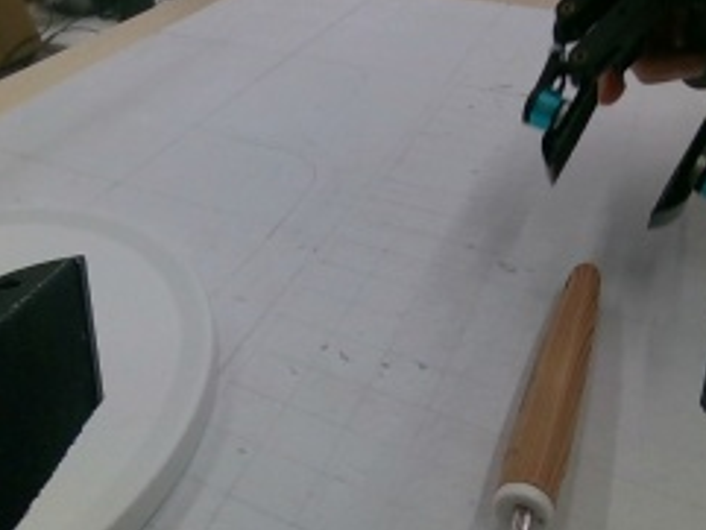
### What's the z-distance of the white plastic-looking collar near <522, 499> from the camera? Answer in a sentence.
Relative to the camera, the white plastic-looking collar near <522, 499> sits at a depth of 179 millimeters.

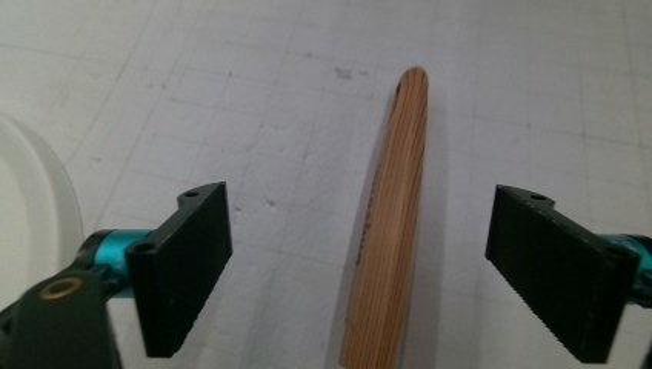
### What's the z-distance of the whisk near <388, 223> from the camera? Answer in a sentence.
Relative to the camera, the whisk near <388, 223> sits at a depth of 113 millimeters.

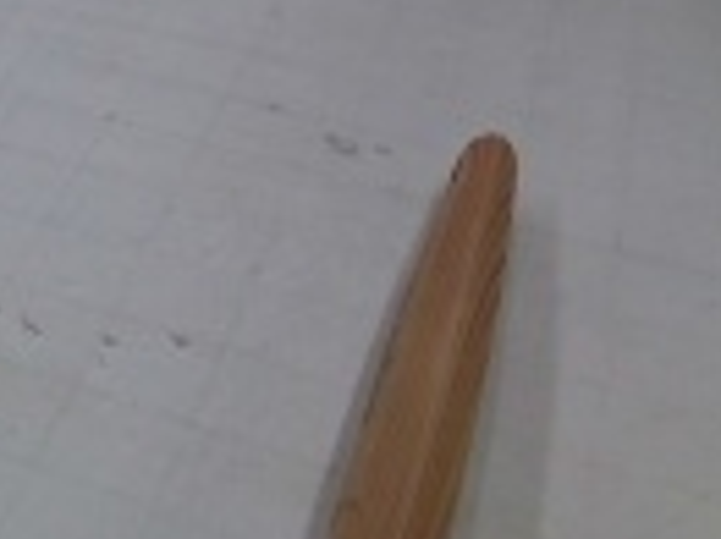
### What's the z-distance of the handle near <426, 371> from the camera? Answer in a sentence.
Relative to the camera, the handle near <426, 371> sits at a depth of 217 millimeters.

